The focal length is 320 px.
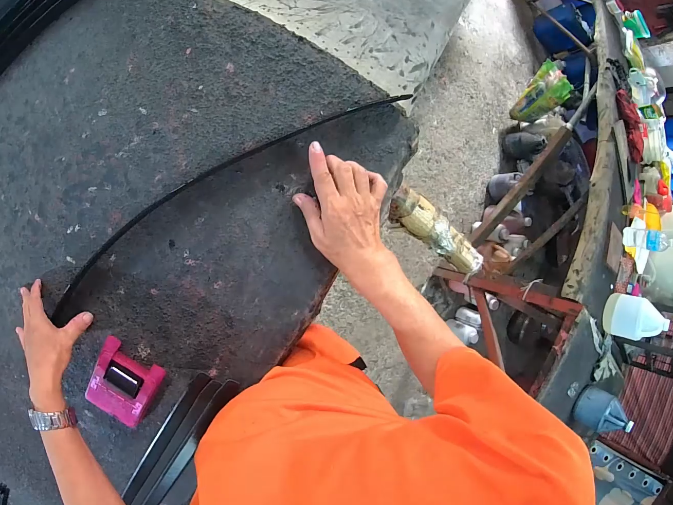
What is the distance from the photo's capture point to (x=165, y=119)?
1.123 ft

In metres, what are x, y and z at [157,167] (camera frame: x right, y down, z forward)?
(-0.227, -0.110, 0.348)

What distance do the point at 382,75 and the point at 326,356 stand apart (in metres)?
0.48

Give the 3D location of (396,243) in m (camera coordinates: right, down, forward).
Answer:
(0.262, -0.041, 1.375)

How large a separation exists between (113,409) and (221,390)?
0.17 m

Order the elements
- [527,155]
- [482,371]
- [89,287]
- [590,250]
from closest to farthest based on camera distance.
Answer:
[482,371] < [89,287] < [590,250] < [527,155]

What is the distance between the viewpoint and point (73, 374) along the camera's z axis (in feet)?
1.08

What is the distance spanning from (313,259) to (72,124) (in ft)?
1.32

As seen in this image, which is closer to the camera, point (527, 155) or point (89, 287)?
point (89, 287)

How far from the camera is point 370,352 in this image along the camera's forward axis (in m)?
1.41

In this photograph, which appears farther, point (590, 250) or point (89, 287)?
point (590, 250)

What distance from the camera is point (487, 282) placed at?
3.848 feet

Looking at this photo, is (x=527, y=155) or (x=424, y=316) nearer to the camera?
(x=424, y=316)

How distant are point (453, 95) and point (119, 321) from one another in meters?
1.64

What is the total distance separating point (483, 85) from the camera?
4.753 feet

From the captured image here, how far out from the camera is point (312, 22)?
0.45 m

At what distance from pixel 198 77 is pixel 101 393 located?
458 millimetres

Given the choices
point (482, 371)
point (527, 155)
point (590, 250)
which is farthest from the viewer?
point (527, 155)

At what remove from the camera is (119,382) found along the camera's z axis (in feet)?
1.07

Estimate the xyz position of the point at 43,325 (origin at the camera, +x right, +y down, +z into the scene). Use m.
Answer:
(-0.359, 0.093, 0.258)

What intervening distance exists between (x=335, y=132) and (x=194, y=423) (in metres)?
0.47

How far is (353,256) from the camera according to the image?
1.240 feet

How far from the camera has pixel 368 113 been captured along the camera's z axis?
1.381ft
